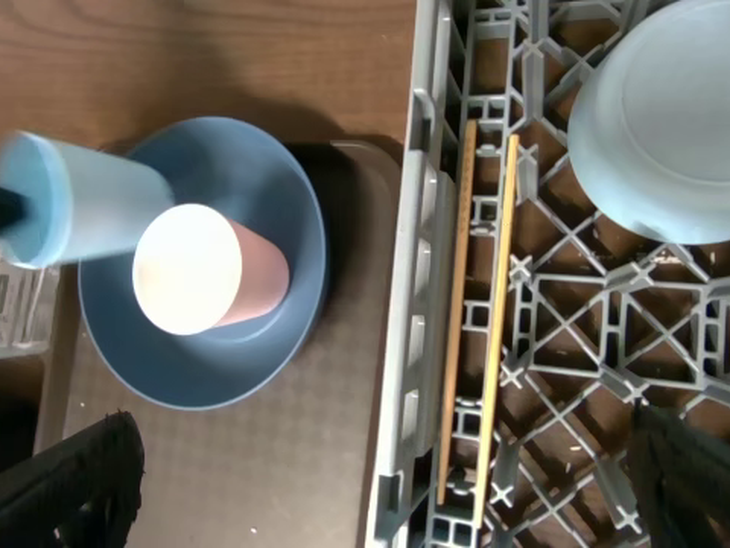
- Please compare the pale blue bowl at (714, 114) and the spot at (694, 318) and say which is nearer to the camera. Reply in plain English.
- The pale blue bowl at (714, 114) is in front.
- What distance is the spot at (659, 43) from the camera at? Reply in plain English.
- Its depth is about 215 millimeters.
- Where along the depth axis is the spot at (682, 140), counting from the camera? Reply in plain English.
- The camera is 210 millimeters from the spot at (682, 140).
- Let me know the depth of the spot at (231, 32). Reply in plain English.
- Roughly 412 millimeters from the viewpoint.
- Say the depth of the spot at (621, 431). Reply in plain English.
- The camera is 288 millimeters from the spot at (621, 431).
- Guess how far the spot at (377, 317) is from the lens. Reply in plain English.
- Approximately 344 millimeters.
